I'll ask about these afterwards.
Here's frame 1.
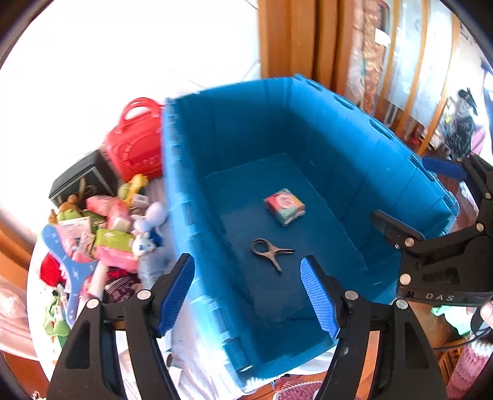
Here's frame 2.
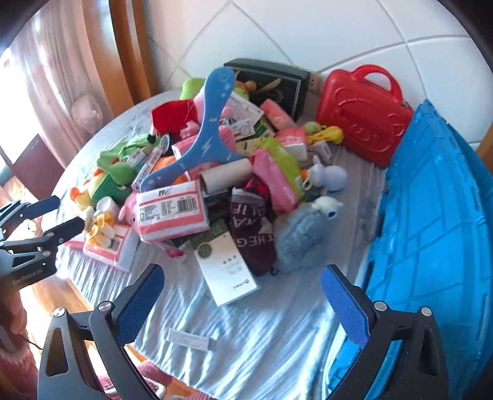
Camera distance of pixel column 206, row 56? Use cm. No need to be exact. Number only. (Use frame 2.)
57
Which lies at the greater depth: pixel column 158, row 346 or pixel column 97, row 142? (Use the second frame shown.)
pixel column 97, row 142
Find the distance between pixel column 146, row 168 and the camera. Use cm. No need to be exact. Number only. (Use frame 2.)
33
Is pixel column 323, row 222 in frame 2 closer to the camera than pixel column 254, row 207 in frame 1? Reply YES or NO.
YES.
